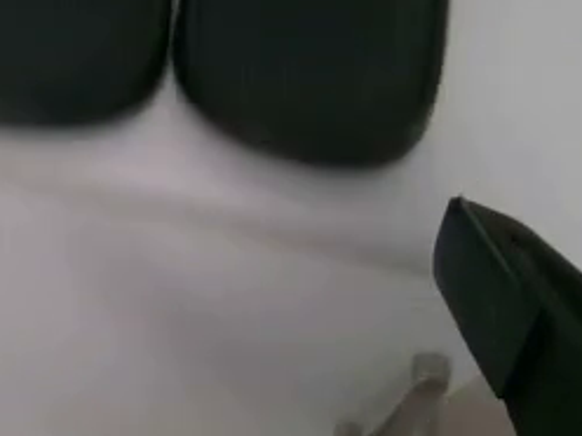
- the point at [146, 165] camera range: 7.8 in
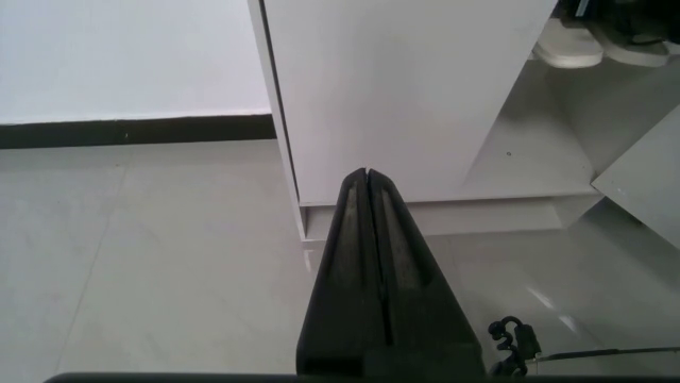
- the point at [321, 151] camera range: 17.3 in
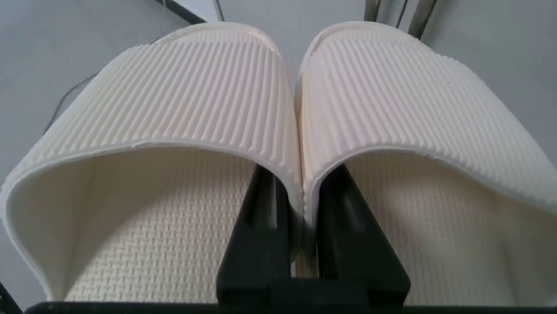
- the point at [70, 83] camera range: 45.1 in
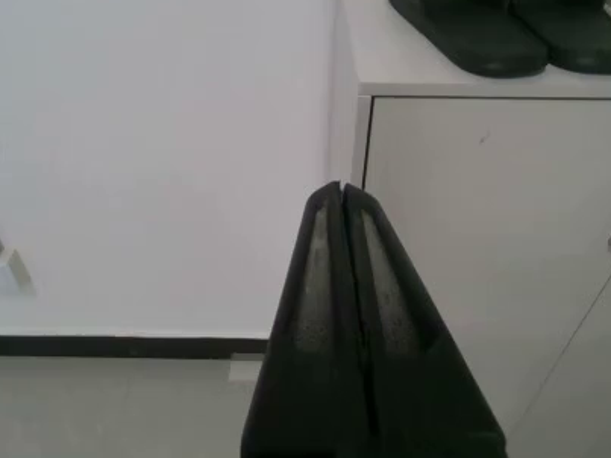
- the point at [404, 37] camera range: 15.6 in
